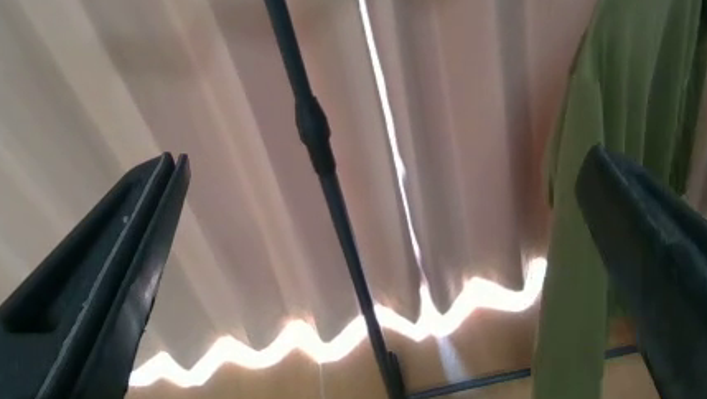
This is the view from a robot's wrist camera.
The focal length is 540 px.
Prompt: what depth is point (117, 211) at
(Unit: centimeters)
Response: 13.8 cm or so.

Prompt: Find which of point (513, 292) and point (145, 233) lies farther from the camera.
Response: Point (513, 292) is the more distant one.

Prompt: how far away is point (48, 4) from the camera in this shot
(Unit: centimeters)
Response: Around 76.0 cm.

Prompt: Could you estimate how far point (622, 177) is from the camera? (Unit: centimeters)
Response: Around 15.0 cm.

Prompt: How much distance separates the camera from point (421, 195)? (Unit: centimeters)
Response: Somewhere near 104.9 cm.

Prompt: distance camera point (205, 187)
(Unit: centimeters)
Response: 101.1 cm, roughly.

